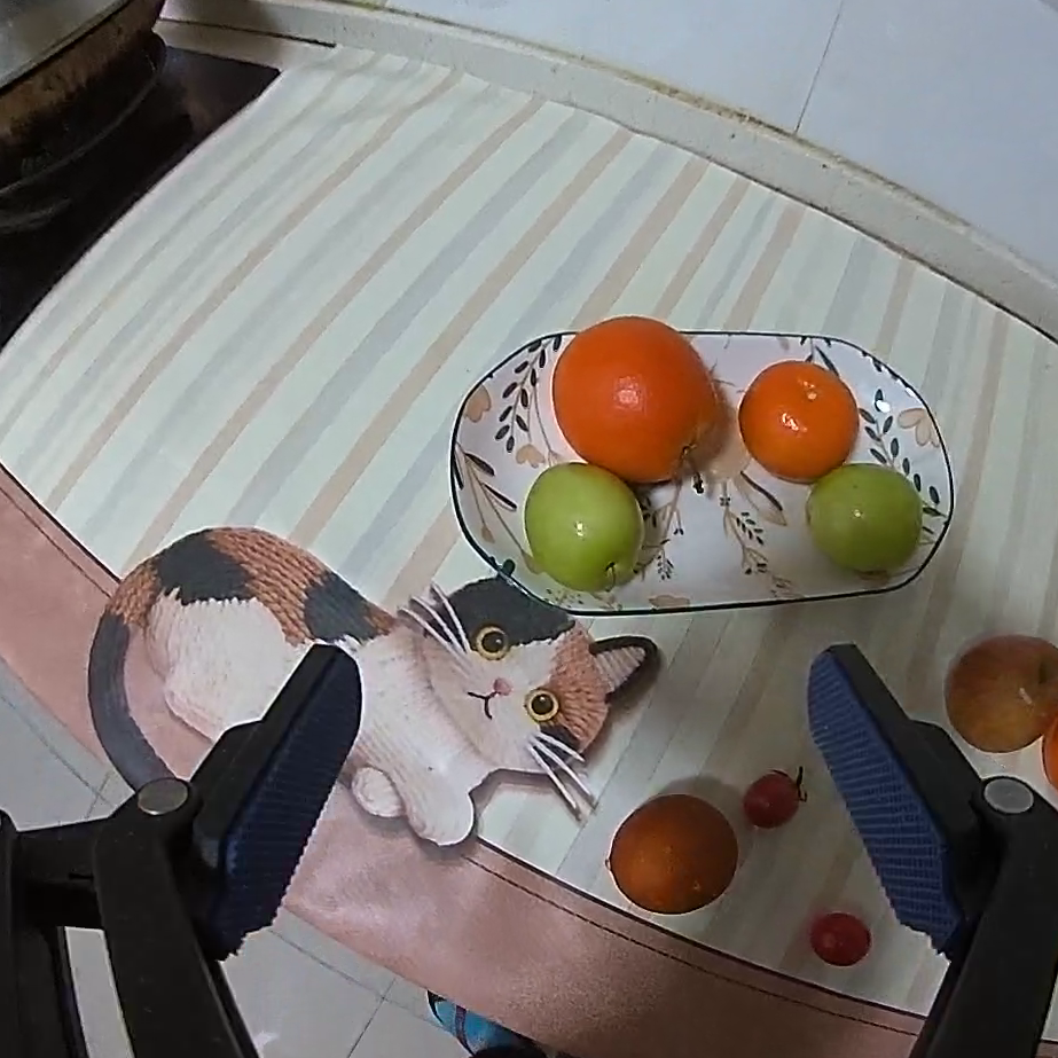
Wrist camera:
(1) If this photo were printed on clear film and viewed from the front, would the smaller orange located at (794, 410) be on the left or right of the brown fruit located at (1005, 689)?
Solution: left
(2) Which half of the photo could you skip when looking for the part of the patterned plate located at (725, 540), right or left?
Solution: left
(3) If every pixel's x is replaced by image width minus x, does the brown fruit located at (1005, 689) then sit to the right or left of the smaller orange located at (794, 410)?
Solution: left
